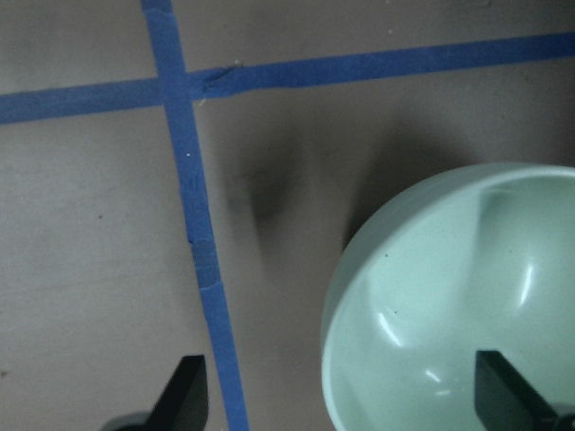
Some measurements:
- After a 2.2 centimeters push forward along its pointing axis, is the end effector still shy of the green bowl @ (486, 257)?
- yes
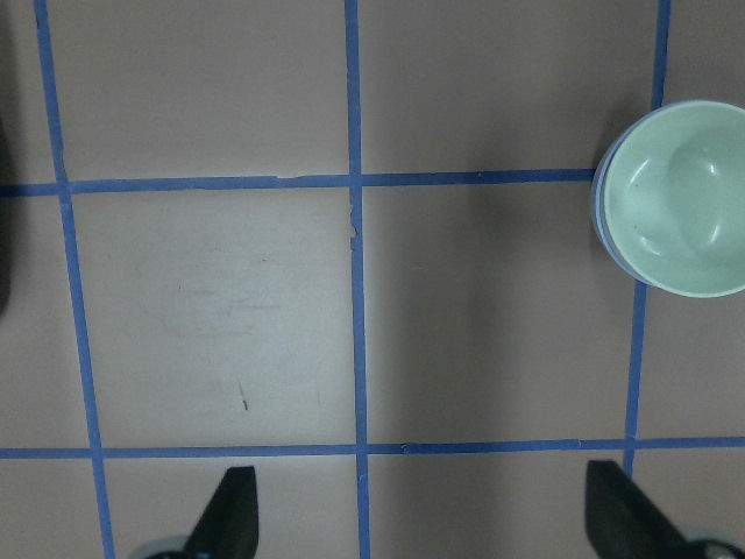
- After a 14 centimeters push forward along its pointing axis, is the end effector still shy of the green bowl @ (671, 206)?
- yes
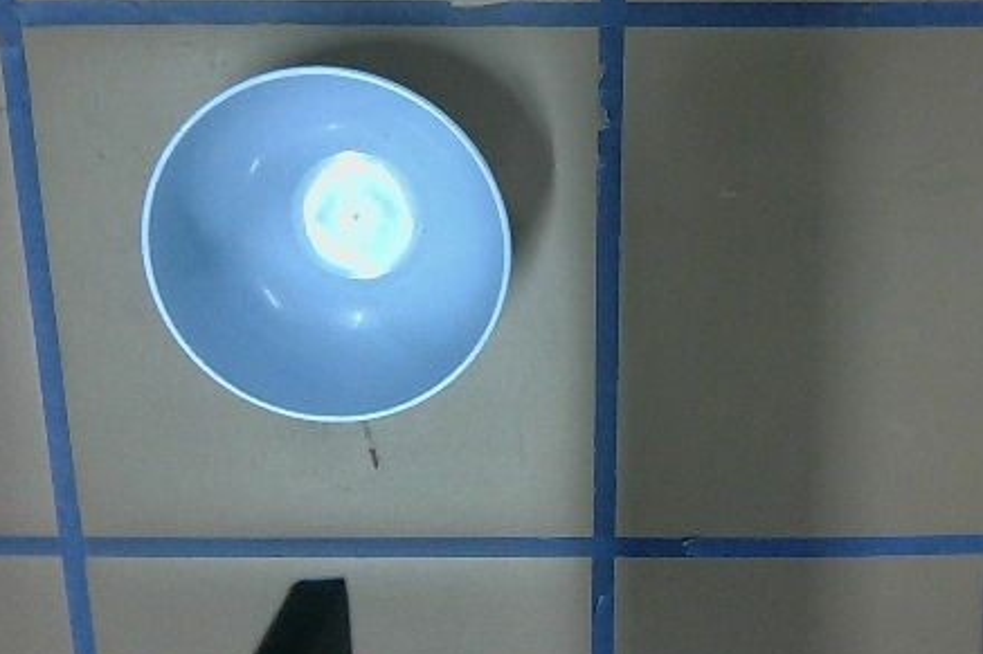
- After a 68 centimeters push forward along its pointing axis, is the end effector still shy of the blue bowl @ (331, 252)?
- no
